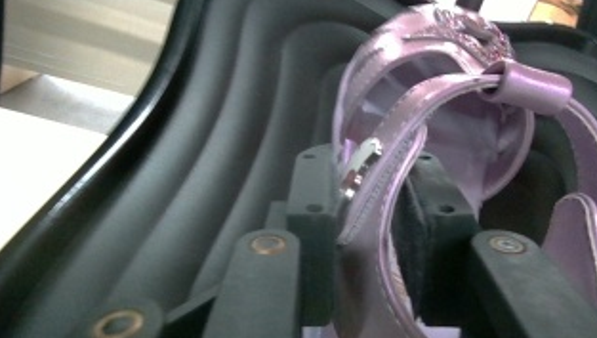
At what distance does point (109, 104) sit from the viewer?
5.225 feet

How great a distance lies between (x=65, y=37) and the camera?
52.98 inches

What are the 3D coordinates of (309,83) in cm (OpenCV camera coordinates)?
(0.5, -3.9, 18.6)

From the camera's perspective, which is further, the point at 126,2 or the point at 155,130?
the point at 126,2

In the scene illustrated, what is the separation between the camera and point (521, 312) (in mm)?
57

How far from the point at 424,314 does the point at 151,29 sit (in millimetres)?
1424

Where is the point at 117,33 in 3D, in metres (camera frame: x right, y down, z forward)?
(-0.574, -0.432, 1.338)

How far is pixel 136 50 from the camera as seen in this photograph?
4.533 feet

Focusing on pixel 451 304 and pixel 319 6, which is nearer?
pixel 451 304

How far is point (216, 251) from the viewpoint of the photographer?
0.135 m

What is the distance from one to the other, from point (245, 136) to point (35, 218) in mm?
73

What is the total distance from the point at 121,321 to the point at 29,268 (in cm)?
7.6

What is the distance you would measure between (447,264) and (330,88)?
12.3 cm

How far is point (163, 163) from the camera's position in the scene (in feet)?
0.489

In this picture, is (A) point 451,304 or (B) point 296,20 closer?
(A) point 451,304

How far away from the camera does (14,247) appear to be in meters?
0.117

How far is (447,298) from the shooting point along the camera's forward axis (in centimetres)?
7.9

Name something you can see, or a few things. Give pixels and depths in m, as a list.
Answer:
- black shelf (235,98): 0.172 m
